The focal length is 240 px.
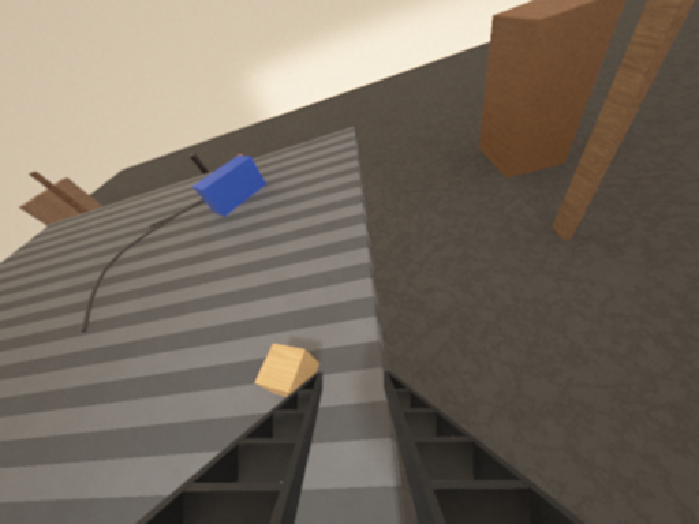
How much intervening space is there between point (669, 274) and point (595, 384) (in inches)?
22.42

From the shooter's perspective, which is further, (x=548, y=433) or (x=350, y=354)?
(x=548, y=433)

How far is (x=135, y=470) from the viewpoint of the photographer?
20.6cm

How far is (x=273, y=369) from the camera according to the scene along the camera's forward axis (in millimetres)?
196

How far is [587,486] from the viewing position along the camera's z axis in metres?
0.655

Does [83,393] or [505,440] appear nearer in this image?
[83,393]

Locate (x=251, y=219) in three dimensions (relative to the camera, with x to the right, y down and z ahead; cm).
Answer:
(-17.3, -7.6, 43.4)

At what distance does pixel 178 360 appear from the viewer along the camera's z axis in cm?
27.1

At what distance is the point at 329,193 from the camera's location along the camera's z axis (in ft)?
1.371

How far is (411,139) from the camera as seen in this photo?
2.259 meters

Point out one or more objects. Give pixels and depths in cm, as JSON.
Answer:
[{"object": "block", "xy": [286, 369], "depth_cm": 19.3}]

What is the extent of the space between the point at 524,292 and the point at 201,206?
1212 mm

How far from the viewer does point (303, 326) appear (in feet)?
0.834

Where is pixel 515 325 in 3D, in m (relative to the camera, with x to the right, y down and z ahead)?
(0.656, 0.251, 0.967)

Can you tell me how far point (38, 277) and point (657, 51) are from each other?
159.9cm

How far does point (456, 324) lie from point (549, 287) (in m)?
0.418

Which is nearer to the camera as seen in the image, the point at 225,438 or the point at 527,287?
the point at 225,438

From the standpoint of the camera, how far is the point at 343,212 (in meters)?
0.370
